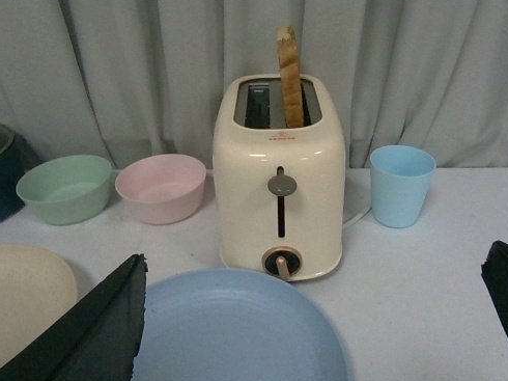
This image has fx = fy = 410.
If the gripper stays where it is, which is closer to its fingertips, the blue cup or the cream toaster?
the cream toaster
If the gripper wants to line up with the blue plate at (233, 337), which way should it move laterally?
left
To drag the blue plate at (233, 337) across to the cream toaster, does it go up or down in the image?
up
